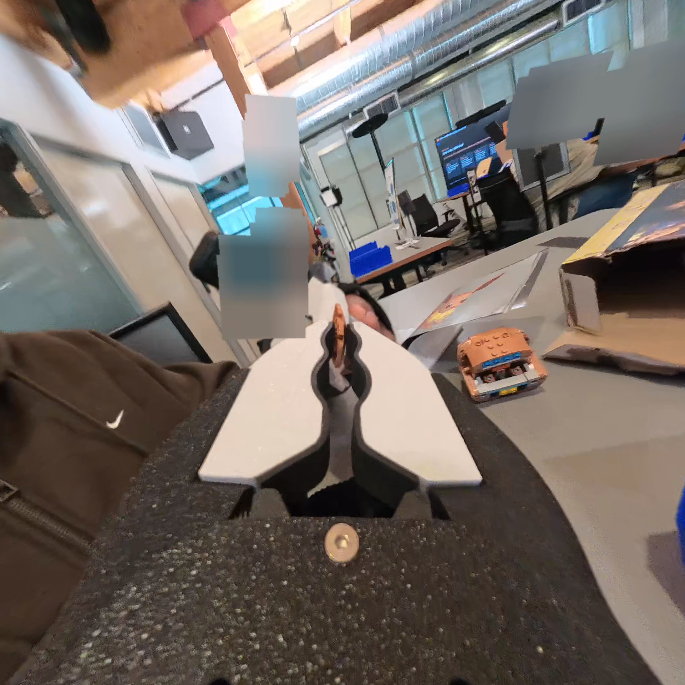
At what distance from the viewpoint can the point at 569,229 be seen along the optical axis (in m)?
0.657

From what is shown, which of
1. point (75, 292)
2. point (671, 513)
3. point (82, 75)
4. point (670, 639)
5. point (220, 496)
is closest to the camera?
point (220, 496)

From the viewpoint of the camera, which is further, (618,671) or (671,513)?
(671,513)

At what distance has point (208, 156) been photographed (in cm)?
391.4

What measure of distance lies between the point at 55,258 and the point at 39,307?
1.280ft

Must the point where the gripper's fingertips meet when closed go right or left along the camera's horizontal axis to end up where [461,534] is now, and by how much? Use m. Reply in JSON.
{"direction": "right", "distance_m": 0.022}

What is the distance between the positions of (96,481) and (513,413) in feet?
1.207

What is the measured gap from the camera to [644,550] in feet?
0.481

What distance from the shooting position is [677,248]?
1.127 ft

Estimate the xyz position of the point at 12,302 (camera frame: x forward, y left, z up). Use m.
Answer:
(1.749, 2.009, 0.246)

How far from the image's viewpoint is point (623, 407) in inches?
8.67

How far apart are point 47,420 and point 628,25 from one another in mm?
8350

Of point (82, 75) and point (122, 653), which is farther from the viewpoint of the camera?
point (82, 75)

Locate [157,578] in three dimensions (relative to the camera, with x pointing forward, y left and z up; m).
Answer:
(0.045, 0.029, -0.037)

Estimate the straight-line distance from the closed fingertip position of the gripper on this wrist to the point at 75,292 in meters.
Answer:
2.754

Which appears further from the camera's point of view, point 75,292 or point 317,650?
point 75,292

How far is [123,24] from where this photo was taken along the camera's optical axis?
2332 millimetres

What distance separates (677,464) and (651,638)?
102mm

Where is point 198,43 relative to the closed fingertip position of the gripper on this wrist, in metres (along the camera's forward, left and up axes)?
(2.308, 1.228, 2.541)

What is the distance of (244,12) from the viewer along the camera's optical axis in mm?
2415

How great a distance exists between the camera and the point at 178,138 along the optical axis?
350.0 cm

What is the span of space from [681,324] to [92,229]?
2.982m

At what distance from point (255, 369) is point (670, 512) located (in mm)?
230

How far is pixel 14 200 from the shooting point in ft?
6.223

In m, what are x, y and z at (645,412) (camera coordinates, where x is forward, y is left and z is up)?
(0.209, -0.220, -0.051)

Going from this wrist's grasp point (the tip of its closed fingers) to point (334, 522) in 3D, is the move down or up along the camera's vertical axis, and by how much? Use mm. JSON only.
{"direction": "down", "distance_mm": 42}

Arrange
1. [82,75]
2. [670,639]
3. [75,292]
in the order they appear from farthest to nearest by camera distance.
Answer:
[82,75] > [75,292] > [670,639]
